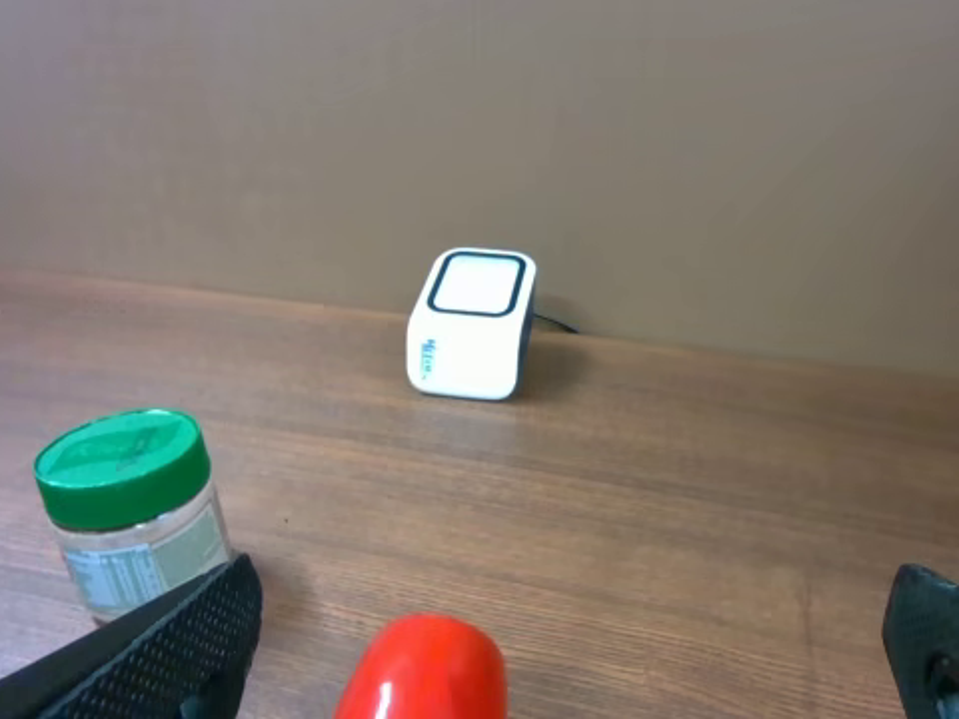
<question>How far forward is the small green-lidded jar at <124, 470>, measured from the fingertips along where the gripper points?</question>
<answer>Around 155 millimetres.</answer>
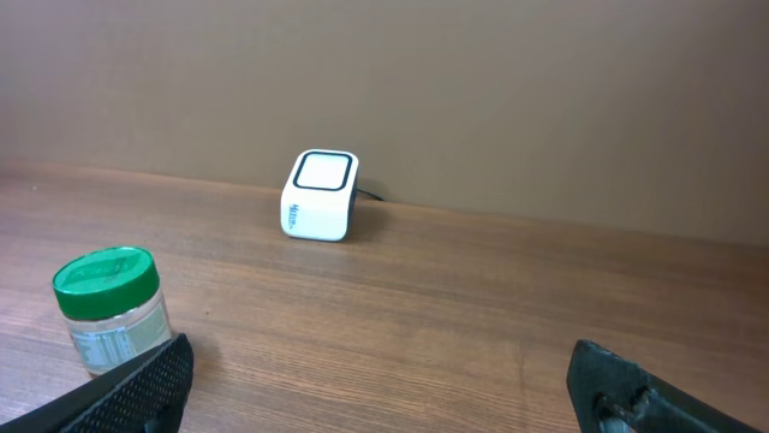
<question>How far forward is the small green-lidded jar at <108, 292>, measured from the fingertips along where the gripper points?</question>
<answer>Around 146 millimetres.</answer>
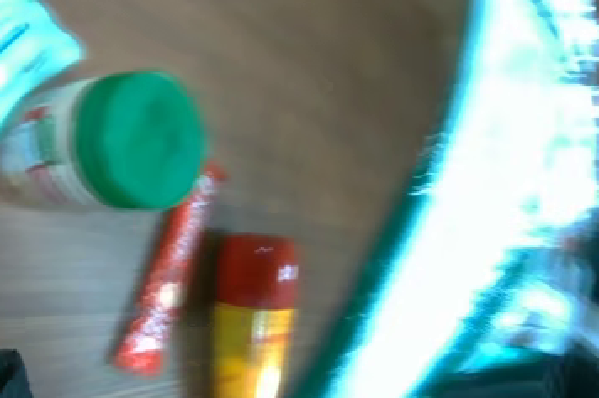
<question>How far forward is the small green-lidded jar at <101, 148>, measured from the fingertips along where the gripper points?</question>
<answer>Around 144 millimetres.</answer>
